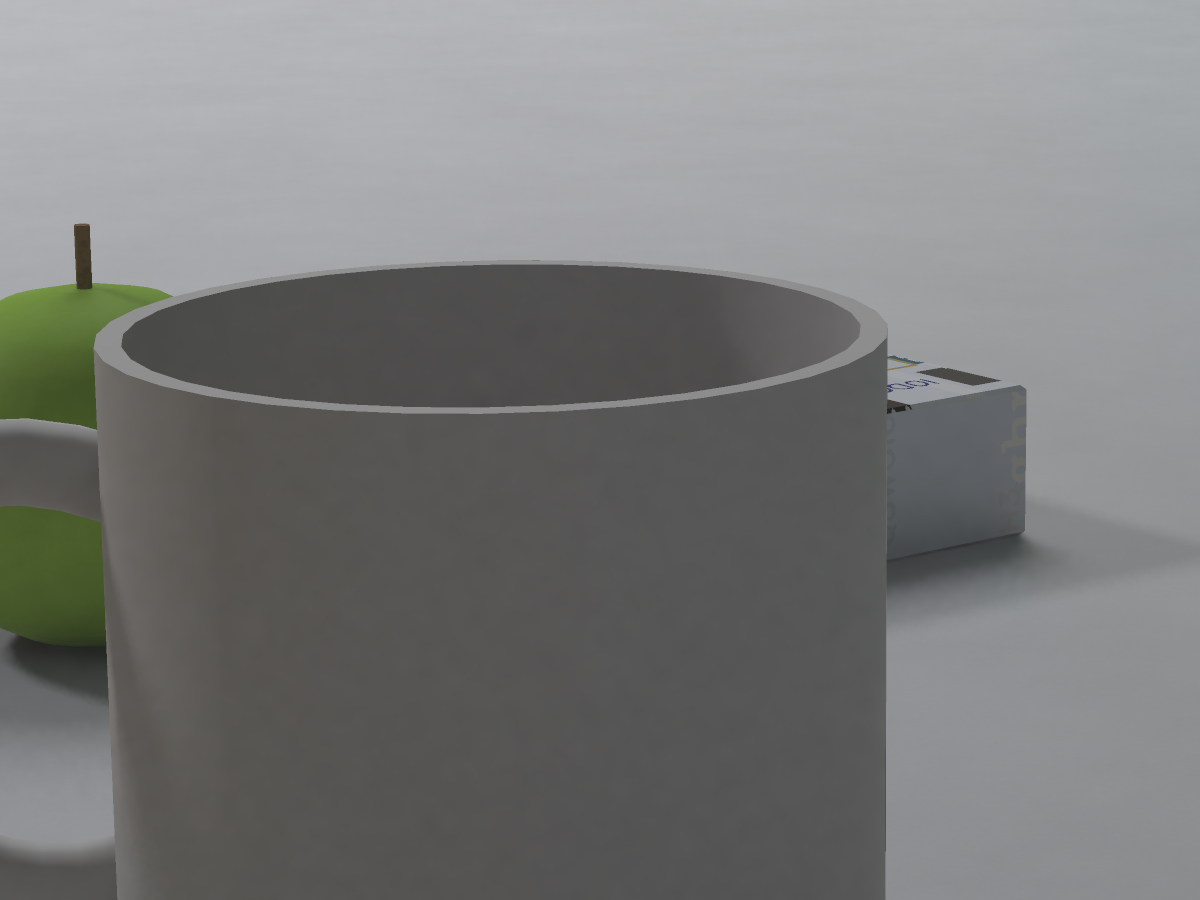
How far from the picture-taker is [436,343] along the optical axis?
475mm

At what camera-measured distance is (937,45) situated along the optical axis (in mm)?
1376

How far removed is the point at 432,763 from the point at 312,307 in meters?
0.086

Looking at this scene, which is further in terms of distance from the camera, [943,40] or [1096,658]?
[943,40]

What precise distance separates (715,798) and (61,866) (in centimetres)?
8.3

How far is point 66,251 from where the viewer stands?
98.3cm

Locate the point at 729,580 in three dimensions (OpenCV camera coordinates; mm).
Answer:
(13, 14, 403)

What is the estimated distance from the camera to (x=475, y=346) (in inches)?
18.72

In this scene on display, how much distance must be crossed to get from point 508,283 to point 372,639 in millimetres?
87

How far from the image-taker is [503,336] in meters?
0.476

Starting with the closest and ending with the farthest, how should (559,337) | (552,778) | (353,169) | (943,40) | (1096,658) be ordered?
1. (552,778)
2. (559,337)
3. (1096,658)
4. (353,169)
5. (943,40)

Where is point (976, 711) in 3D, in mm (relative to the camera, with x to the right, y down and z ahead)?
(56, 39, 580)

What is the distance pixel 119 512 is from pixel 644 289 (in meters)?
0.081

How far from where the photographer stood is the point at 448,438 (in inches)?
15.40

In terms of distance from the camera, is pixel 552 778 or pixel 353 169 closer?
pixel 552 778

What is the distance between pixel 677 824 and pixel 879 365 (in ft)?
0.184

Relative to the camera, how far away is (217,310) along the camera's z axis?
458 mm

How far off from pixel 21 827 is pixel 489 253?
454mm

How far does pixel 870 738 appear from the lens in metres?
0.428

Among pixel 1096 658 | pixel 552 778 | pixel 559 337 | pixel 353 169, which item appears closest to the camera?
pixel 552 778

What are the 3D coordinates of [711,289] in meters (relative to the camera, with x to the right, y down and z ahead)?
(0.013, -0.019, 0.465)

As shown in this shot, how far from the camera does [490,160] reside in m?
1.124
